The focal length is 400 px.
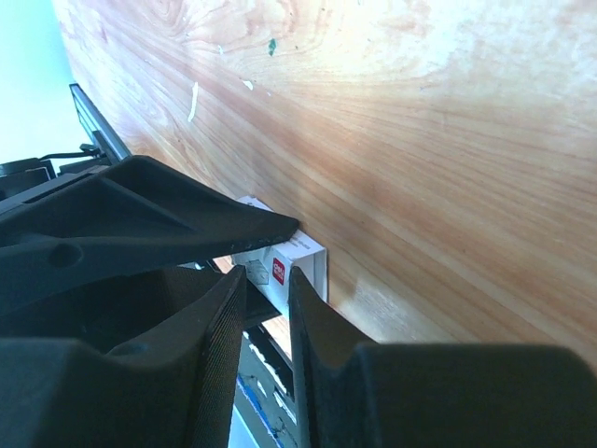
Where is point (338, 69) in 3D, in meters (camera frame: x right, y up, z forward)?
(0.011, 0.044, 0.114)

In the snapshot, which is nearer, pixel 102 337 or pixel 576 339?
pixel 576 339

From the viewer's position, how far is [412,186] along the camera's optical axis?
0.105m

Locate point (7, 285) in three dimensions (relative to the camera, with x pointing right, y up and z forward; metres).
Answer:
(-0.087, -0.018, 0.116)

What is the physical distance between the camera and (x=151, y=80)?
274mm

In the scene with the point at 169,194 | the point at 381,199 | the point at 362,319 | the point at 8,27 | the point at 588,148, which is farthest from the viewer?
the point at 8,27

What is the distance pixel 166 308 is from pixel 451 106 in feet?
0.439

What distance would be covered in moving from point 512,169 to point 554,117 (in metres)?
0.013

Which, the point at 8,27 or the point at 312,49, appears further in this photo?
the point at 8,27

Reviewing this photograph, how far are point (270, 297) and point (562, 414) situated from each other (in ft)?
0.458

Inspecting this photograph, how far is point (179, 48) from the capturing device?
8.33 inches

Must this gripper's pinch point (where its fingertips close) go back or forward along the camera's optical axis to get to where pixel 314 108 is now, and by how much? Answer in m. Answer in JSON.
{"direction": "back", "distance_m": 0.020}

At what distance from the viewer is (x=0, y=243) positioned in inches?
4.85

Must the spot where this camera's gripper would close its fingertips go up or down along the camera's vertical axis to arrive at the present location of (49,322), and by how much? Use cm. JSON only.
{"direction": "down", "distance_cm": 1.9}

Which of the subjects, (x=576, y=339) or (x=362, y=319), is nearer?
(x=576, y=339)

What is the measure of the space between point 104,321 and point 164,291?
0.088 feet

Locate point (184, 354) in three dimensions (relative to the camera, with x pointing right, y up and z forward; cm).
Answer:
(-2.0, -2.2, 6.8)

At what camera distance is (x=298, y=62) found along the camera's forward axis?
0.422ft

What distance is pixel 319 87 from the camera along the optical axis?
124 millimetres

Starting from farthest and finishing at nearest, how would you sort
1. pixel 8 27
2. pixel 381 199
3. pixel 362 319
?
1. pixel 8 27
2. pixel 362 319
3. pixel 381 199

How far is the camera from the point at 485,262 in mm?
93

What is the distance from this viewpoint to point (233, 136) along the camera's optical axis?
18.9cm

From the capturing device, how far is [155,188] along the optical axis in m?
0.172

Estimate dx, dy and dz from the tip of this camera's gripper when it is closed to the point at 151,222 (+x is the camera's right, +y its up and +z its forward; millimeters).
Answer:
(-45, 19, 3)

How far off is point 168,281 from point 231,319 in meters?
0.085

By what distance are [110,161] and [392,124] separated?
0.492m

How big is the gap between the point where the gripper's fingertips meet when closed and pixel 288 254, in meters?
0.011
